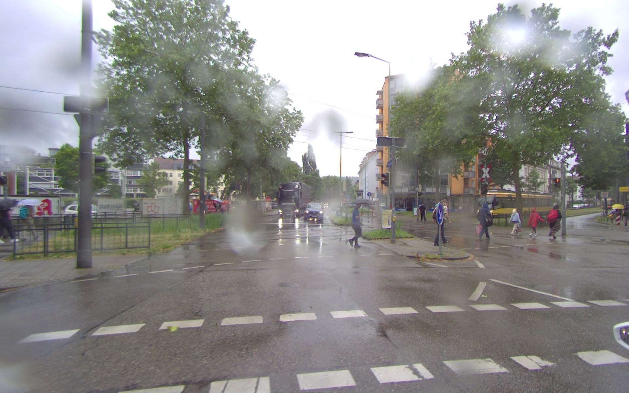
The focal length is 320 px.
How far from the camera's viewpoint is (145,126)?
68.0ft

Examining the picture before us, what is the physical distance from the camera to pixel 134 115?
2362 cm

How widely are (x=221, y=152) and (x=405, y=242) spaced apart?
2501 cm

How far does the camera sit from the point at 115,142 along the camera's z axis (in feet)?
78.6

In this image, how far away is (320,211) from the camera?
30298 mm

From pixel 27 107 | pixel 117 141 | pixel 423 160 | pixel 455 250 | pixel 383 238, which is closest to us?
pixel 455 250

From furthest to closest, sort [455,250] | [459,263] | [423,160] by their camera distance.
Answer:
[423,160]
[455,250]
[459,263]

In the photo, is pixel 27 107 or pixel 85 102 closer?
pixel 85 102

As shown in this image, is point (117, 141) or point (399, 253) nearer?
point (399, 253)

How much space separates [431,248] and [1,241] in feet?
55.6

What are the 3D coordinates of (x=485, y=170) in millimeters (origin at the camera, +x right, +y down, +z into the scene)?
(12181, -1956, 23363)

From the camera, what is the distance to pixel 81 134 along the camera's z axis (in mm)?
8130

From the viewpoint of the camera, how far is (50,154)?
43.1 metres

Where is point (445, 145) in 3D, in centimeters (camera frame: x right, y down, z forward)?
(930, -371, 2334)

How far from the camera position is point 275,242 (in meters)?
12.4

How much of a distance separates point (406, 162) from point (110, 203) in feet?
113

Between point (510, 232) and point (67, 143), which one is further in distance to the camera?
point (67, 143)

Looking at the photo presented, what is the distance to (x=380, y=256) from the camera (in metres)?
15.7

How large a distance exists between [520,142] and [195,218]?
21020 millimetres

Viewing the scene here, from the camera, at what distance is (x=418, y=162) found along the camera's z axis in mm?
43205

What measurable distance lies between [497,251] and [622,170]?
11326 millimetres

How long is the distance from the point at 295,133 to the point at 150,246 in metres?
27.7

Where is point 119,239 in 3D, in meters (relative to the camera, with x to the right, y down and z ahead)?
(-8.23, 1.64, 13.42)
